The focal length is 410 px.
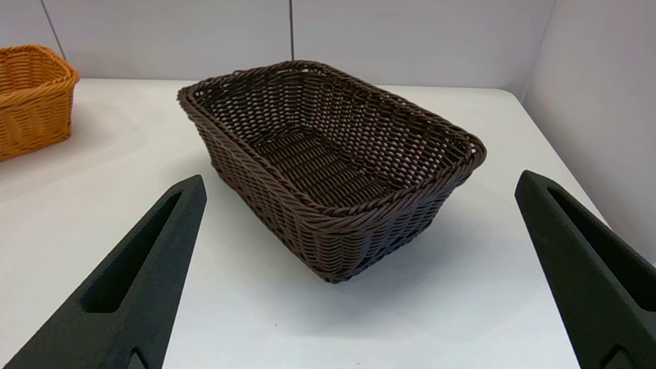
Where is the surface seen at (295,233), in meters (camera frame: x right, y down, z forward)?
(-0.025, 0.037, 0.305)

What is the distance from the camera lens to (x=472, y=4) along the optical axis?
579 millimetres

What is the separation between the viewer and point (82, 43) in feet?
2.102

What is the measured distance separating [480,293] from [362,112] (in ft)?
0.714

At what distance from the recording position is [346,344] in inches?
10.83

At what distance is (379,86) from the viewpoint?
2.174 feet

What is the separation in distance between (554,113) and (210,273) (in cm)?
50.3

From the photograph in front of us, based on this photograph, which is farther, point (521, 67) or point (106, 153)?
point (521, 67)

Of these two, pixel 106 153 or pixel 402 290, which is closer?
pixel 402 290

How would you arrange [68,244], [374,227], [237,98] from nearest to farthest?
[374,227] → [68,244] → [237,98]

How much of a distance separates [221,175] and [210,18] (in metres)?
0.308

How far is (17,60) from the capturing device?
21.02 inches

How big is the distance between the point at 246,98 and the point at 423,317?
29.7 centimetres

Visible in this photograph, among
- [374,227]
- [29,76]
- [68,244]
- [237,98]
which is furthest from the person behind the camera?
[29,76]

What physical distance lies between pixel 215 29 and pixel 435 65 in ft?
1.115

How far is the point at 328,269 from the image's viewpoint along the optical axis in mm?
303

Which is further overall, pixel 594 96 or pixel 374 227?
pixel 594 96

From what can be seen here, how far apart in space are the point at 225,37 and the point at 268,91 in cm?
21.0

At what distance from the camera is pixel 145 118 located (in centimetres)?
55.5

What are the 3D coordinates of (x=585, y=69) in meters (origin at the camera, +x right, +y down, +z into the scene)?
(0.313, -0.140, 0.498)

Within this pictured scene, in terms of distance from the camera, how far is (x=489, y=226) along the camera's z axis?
0.376 m

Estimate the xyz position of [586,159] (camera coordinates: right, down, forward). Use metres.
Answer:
(0.310, -0.030, 0.487)

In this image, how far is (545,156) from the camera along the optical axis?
47.7 centimetres
